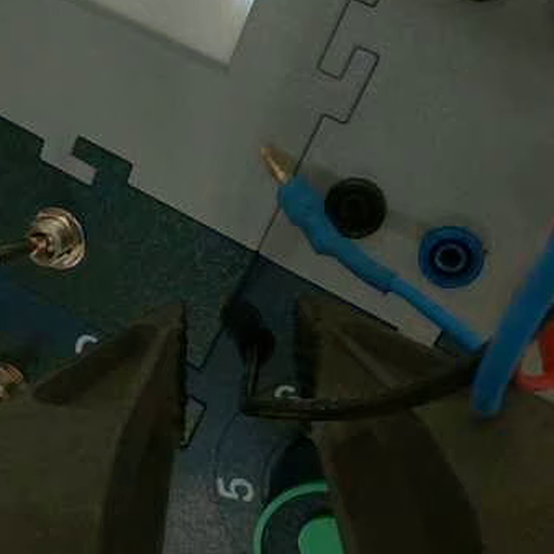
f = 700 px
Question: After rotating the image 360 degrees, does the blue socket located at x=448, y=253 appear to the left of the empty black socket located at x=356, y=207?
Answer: no

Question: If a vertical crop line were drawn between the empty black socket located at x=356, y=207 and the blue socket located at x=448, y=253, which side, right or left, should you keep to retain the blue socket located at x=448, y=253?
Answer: right

